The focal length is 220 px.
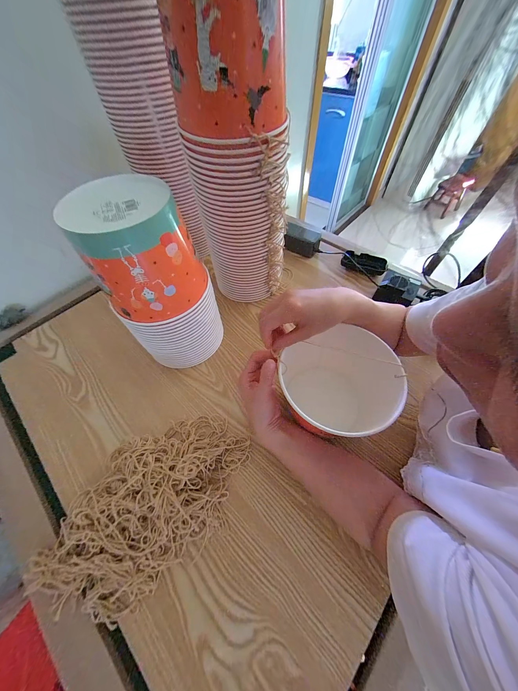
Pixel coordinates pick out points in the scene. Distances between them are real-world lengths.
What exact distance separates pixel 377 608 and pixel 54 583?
1.333 feet

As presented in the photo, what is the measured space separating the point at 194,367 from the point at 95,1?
21.82 inches

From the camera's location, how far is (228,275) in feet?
1.731

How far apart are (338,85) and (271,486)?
252.9 cm

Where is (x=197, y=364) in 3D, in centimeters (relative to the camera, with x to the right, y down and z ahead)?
(-12.6, 4.0, 45.1)

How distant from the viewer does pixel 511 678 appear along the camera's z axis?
0.105 meters

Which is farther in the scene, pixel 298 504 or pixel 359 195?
pixel 359 195

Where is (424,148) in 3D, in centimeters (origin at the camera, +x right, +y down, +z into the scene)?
(145.6, -173.3, 194.1)

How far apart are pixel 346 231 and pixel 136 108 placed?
215.2cm

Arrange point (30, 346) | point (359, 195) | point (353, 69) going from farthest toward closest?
point (359, 195) > point (353, 69) > point (30, 346)

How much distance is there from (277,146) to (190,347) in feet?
1.142

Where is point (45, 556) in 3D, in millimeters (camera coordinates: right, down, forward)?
(-285, 281, 294)

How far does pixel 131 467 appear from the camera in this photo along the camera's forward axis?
317mm

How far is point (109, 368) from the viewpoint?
456 millimetres

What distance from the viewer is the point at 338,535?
31.0 cm

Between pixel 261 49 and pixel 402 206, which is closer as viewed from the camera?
pixel 261 49

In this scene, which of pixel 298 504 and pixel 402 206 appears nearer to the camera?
pixel 298 504

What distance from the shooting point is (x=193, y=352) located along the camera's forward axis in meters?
0.444

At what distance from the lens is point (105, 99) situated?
1.306ft

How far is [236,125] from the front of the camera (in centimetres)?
26.7

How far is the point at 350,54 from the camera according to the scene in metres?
1.689

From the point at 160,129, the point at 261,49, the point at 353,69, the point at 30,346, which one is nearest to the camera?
the point at 261,49

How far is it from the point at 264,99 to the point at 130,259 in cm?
24.7
